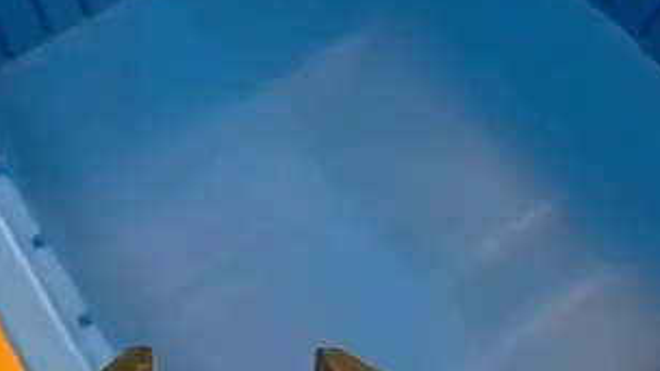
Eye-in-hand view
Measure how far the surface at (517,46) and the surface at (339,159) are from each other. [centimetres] approximately 14.7 centimeters
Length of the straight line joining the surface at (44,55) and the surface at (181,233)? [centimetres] approximately 16.6 centimeters
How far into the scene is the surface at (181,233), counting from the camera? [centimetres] approximately 42.4 centimeters
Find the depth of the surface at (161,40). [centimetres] approximately 48.7 centimeters
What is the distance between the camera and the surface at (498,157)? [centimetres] approximately 47.1 centimeters
